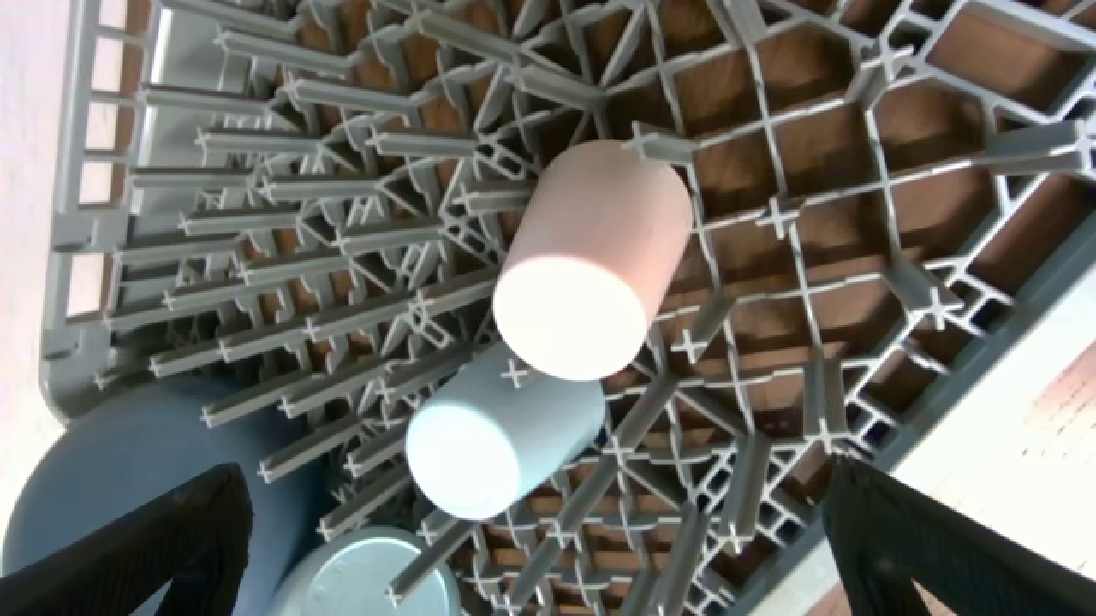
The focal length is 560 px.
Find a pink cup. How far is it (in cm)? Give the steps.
Pixel: (607, 223)
Opposite edges: (519, 231), (666, 293)
Size in the image = √((666 - 519)² + (293 - 231)²) = 160 px
Real size ≈ 5.9 cm
Depth = focal length × real size / size in the image = 560 × 5.9 / 160 = 20.6 cm
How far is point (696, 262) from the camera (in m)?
0.280
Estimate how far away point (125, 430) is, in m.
0.361
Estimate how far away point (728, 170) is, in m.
0.266
